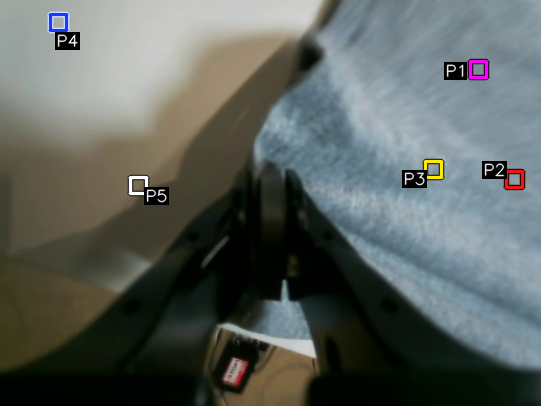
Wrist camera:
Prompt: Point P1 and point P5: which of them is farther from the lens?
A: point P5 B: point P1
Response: B: point P1

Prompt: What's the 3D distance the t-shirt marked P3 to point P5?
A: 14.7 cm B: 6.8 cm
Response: A: 14.7 cm

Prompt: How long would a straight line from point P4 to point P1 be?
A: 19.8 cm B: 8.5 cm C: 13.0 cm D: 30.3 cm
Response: A: 19.8 cm

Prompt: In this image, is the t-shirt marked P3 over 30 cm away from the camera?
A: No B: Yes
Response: A: No

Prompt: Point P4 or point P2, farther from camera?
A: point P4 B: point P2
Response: B: point P2

